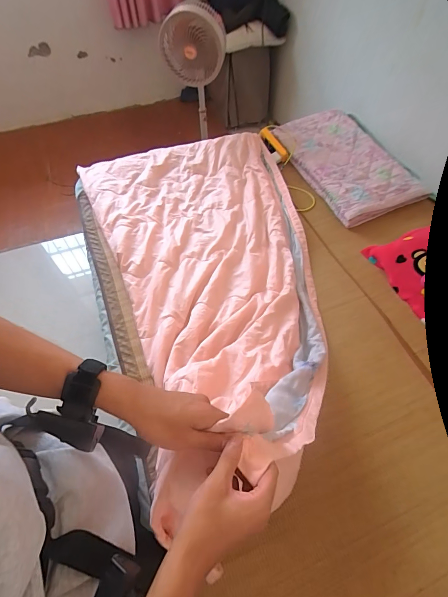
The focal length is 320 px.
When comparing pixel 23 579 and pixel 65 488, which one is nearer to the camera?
pixel 23 579

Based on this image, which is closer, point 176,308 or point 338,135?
point 176,308

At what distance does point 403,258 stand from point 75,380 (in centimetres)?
117.8

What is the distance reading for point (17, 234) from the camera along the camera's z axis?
78.75 inches

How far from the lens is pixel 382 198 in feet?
4.372

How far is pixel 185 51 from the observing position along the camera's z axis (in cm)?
142.3

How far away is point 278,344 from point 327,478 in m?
0.384

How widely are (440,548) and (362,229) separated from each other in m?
1.064

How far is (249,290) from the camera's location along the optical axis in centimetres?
113.9

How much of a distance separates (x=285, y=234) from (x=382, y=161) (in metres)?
0.596

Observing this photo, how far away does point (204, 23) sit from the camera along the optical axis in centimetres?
135.5

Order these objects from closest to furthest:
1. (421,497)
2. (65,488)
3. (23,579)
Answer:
(23,579) → (65,488) → (421,497)

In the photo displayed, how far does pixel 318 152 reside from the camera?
1481 millimetres

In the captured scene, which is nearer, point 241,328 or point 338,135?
point 241,328

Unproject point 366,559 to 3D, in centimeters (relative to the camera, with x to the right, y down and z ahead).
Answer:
(33.9, 62.0, 77.1)

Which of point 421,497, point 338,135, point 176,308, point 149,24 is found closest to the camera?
point 421,497

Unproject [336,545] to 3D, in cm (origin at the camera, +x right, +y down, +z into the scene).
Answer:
(27.5, 60.3, 79.2)

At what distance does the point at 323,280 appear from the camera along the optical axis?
1.220m

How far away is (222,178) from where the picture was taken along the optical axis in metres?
1.491

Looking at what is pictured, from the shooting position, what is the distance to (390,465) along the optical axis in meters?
0.877

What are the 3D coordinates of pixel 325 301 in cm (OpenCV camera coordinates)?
(36.6, 1.0, 116.7)

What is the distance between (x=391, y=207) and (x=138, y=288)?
1079mm

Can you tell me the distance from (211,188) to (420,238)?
2.897 feet
